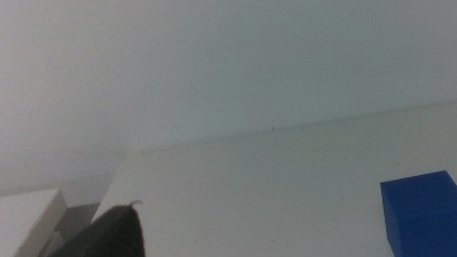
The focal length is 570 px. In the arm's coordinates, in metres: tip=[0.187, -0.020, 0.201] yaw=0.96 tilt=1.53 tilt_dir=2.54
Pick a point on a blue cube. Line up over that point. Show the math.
Blue cube: at (429, 225)
Spot straight below the gripper: below the image
Offset right in the image ~ 0.061 m
Offset up in the image ~ 0.213 m
Image right, in the arm's axes = (cos(yaw), sin(yaw)) = (cos(0.96), sin(0.96)) = (0.574, 0.819)
Image up, in the arm's axes = (-sin(yaw), cos(yaw)) = (-0.819, 0.574)
Move = offset right * image right + offset up * image up = 0.061 * (0.574, 0.819) + 0.213 * (-0.819, 0.574) = (-0.139, 0.172) m
New position = tip + move = (0.187, -0.020) + (-0.139, 0.172) = (0.048, 0.152) m
Distance to move = sqrt((-0.139)**2 + 0.172**2) = 0.221 m
Already lined up (within 0.02 m)? 0.221 >= 0.02, so no
